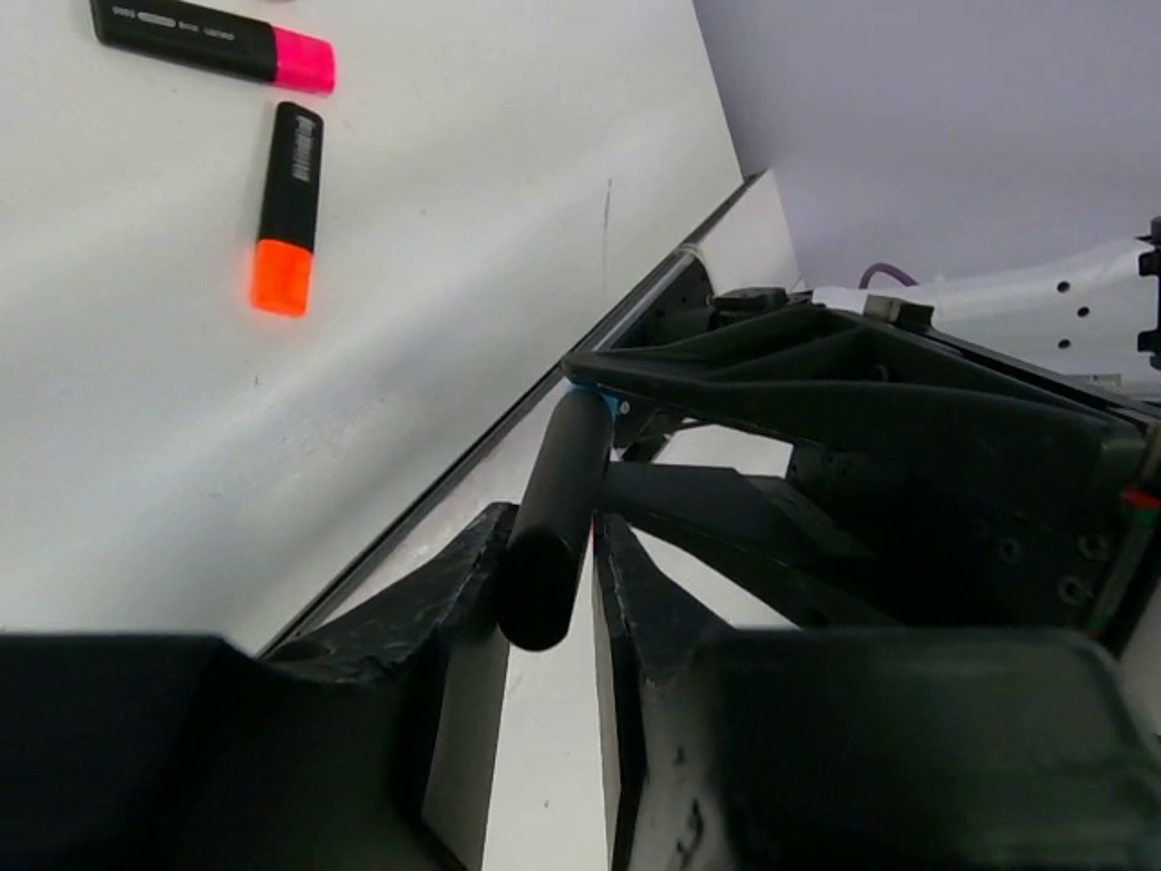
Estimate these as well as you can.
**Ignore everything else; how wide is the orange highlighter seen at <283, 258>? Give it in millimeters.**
Close to 24 millimeters.

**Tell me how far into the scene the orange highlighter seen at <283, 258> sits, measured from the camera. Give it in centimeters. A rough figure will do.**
35 centimeters, roughly.

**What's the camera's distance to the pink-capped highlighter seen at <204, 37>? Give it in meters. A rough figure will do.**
The pink-capped highlighter seen at <204, 37> sits about 0.32 meters away.

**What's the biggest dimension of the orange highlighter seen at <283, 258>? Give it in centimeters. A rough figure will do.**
Somewhere around 11 centimeters.

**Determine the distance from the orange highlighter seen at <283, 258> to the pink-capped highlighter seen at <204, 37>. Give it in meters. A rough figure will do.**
About 0.10 meters, straight-line.

